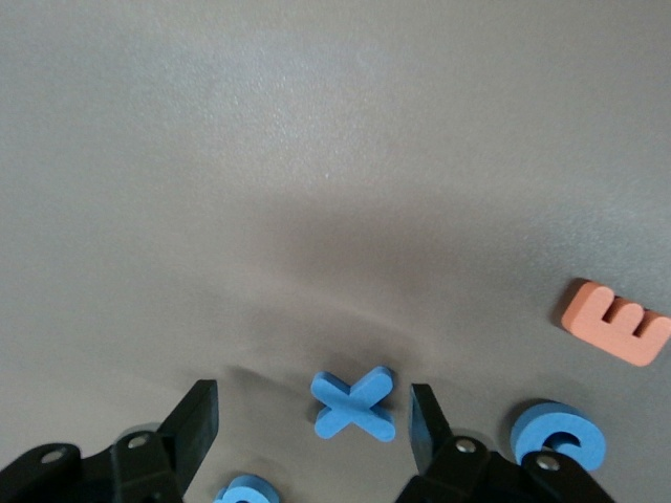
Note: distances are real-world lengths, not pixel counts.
The spot at (x=503, y=323) and the spot at (x=555, y=245) are 3.4cm apart.
Looking through the camera, the spot at (x=503, y=323) is about 15.3cm away.
The spot at (x=418, y=437) is at a depth of 13.7cm.
Looking through the camera, the spot at (x=544, y=245) is about 14.7cm away.
Measured from the camera, the spot at (x=494, y=367) is 15.7cm away.
The camera is separated from the spot at (x=499, y=235) by 14.7cm.
The distance separating the spot at (x=499, y=235) and the spot at (x=494, y=367) is roughly 5.2cm.
The spot at (x=555, y=245) appears at a camera distance of 14.6cm.
